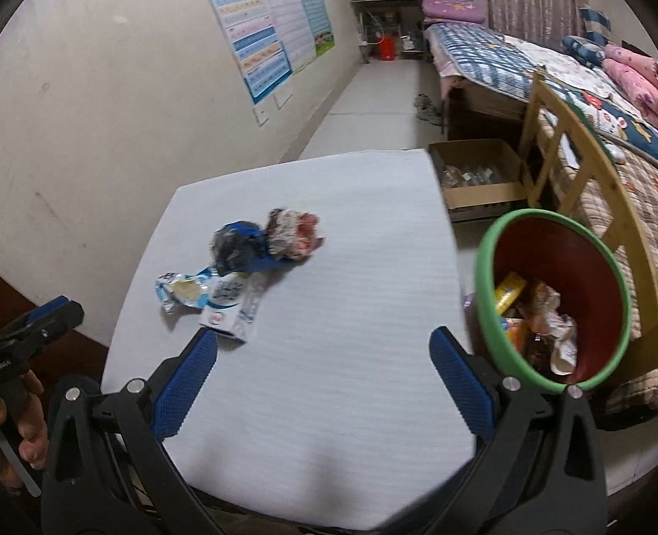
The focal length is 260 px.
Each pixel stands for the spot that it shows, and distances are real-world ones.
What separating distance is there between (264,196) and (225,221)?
3.15 inches

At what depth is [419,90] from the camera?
1477 millimetres

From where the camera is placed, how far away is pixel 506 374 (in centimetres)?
20.1

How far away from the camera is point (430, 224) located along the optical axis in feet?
1.077

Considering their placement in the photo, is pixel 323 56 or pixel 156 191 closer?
pixel 156 191

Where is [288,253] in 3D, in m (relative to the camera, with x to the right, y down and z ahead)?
(-0.049, -0.017, 0.313)

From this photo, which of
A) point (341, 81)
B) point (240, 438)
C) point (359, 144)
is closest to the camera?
point (240, 438)

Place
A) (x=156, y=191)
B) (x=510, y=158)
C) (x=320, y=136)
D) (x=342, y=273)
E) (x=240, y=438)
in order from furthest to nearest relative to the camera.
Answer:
(x=320, y=136) → (x=510, y=158) → (x=156, y=191) → (x=342, y=273) → (x=240, y=438)

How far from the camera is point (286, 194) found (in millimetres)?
418

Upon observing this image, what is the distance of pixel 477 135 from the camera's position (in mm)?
714

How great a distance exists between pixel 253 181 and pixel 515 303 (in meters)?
0.517

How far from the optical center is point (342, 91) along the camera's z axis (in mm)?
1649

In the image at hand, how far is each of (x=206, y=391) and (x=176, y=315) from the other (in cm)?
13.0

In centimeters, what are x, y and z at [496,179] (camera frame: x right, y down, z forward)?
(57.4, -29.1, 72.5)

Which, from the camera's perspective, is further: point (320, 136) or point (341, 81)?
point (341, 81)

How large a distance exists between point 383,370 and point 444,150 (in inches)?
29.26

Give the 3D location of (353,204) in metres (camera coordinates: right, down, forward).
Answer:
(0.036, -0.091, 0.373)

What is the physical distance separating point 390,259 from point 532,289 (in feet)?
0.892

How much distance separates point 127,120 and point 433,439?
83.8cm

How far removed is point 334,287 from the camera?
0.310 metres

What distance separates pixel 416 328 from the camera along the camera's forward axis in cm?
26.3

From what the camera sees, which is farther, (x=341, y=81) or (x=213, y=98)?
(x=341, y=81)

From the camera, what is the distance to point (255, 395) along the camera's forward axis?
25.8cm
